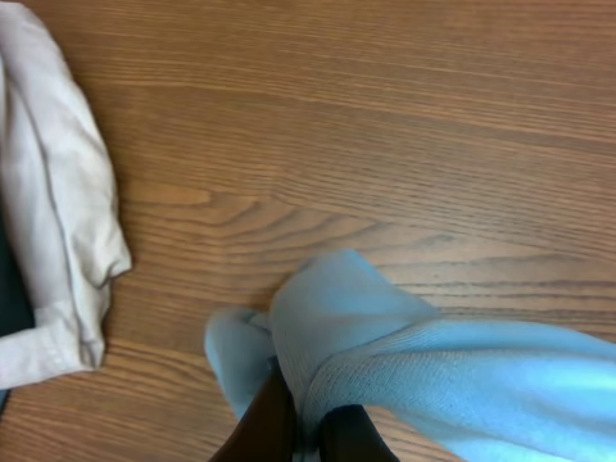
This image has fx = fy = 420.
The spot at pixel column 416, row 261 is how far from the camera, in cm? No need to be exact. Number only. 31
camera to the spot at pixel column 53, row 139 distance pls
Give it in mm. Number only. 287
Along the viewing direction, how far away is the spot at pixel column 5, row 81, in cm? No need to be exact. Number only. 27
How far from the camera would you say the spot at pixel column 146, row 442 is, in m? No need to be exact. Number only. 0.29
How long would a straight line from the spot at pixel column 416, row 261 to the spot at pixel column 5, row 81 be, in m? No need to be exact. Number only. 0.31
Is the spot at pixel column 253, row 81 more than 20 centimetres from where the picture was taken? Yes
